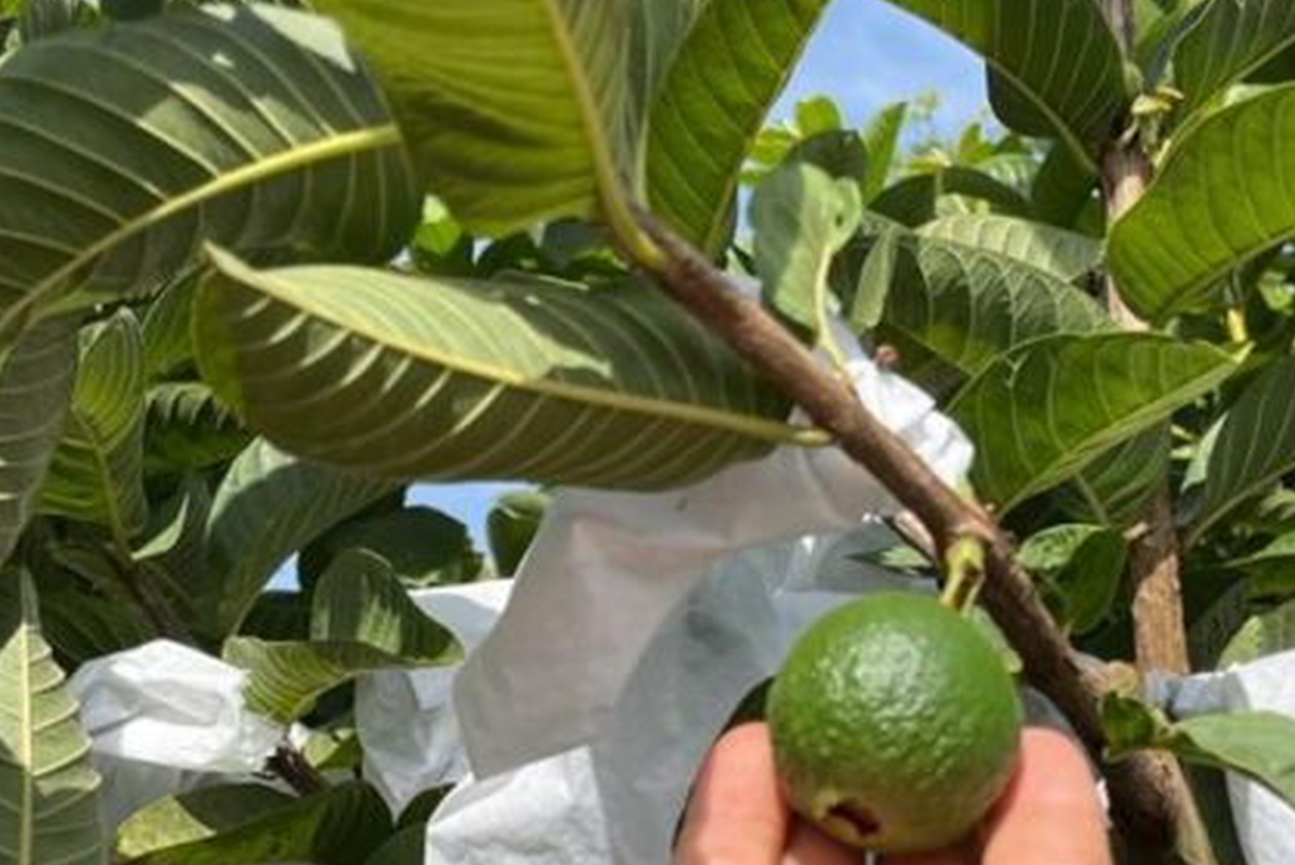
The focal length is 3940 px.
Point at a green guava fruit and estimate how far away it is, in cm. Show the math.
Location: (893, 723)
Edges: (881, 851), (909, 596)
Apparent span = √((909 - 881)² + (851 - 596)²) = 257 px
Actual span ≈ 5.6 cm
Distance from the camera = focal length · actual span / apparent span = 3940 · 5.6 / 257 = 85.9 cm
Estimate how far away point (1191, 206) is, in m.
0.971
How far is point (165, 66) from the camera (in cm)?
80.2
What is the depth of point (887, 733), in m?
0.860
